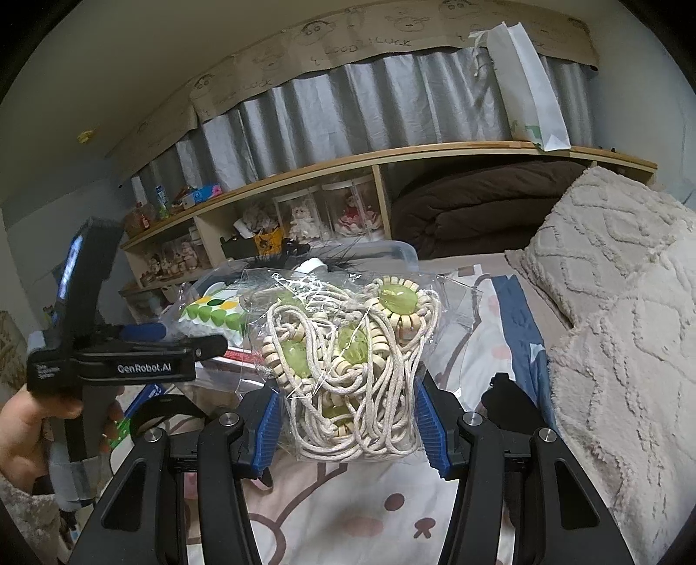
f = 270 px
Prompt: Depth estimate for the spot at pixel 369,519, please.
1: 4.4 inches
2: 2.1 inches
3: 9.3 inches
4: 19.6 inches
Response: 3

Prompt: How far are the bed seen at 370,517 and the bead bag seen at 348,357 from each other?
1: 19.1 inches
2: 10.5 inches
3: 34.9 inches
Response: 2

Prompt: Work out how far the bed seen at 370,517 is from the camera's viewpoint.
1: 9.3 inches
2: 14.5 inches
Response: 1

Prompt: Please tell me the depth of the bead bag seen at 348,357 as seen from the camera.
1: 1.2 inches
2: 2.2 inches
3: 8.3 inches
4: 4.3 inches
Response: 4

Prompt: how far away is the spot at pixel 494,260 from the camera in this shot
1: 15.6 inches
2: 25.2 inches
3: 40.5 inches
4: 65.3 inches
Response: 2

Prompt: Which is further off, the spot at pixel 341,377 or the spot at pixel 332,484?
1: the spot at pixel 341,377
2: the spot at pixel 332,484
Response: 2

